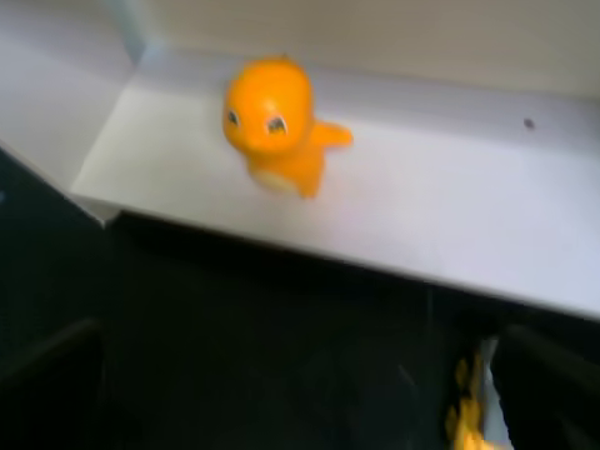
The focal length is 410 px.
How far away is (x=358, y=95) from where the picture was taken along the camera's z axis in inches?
15.53

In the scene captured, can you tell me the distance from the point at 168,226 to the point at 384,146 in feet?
0.84

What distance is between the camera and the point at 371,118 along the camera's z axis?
38.3 centimetres

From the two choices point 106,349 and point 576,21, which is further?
point 106,349

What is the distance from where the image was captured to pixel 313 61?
16.25 inches

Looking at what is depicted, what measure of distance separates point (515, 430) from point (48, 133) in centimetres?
39.4

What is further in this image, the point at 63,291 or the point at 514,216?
the point at 63,291

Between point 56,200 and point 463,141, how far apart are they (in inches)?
18.38

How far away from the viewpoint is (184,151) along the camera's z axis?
1.271 feet

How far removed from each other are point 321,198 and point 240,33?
19.3 cm

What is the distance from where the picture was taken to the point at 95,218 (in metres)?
0.46

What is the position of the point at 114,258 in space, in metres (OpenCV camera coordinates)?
(-0.213, 0.038, 0.450)

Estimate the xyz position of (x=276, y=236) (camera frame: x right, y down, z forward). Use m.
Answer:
(-0.020, 0.010, 0.345)

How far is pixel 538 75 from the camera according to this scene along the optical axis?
36.2 cm

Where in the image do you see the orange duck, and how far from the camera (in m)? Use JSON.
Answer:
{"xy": [278, 123], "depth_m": 0.249}

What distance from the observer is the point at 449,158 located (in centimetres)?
36.0

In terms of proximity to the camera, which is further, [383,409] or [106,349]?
[106,349]

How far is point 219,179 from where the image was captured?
1.219 feet
